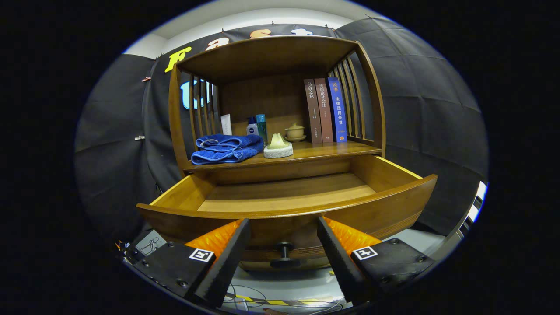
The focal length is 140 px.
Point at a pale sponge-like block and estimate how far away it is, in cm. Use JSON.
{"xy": [278, 148], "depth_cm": 33.4}
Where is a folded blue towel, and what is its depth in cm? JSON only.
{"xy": [227, 148], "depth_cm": 35.6}
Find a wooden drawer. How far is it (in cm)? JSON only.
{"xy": [288, 193], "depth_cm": 37.2}
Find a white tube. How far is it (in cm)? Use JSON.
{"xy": [226, 124], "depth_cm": 53.7}
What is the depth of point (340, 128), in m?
0.443
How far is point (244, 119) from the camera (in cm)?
60.5
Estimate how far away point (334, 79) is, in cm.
39.1
